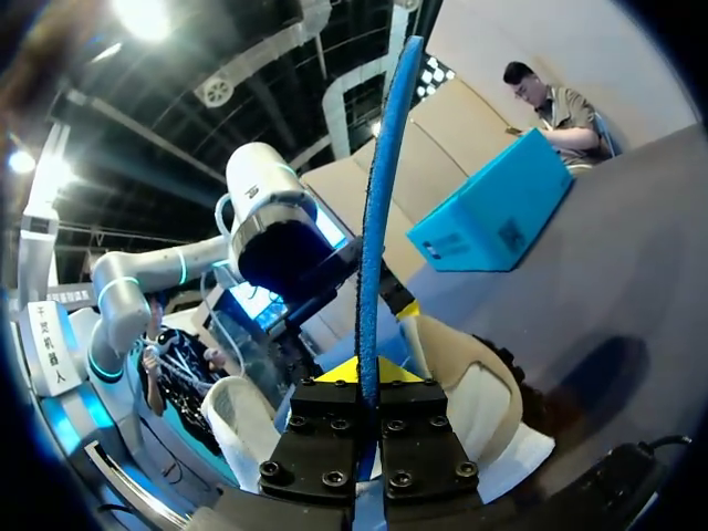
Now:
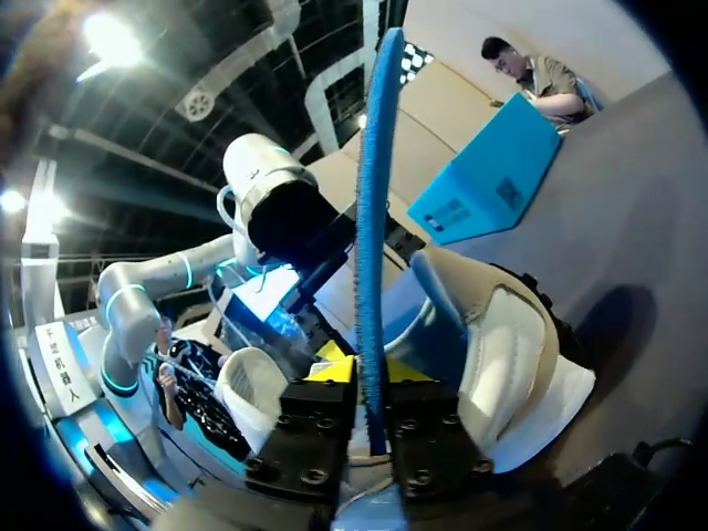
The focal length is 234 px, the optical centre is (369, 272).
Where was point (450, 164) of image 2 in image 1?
[456, 199]
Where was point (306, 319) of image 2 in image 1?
[290, 352]
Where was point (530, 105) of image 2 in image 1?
[545, 140]
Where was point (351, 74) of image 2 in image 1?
[371, 80]
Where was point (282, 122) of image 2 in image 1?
[297, 120]
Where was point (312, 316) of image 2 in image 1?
[295, 351]
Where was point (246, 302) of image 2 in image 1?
[237, 298]
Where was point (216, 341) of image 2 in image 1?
[204, 331]
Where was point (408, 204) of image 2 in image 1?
[411, 223]
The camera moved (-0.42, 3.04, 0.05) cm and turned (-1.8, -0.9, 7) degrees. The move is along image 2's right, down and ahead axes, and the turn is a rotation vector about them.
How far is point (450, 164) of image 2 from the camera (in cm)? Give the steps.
In image 1: (456, 199)
Lens distortion: too large to triangulate
Depth ≈ 30.8 cm
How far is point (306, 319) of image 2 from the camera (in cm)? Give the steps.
In image 1: (290, 352)
Lens distortion: too large to triangulate
Depth ≈ 19.7 cm
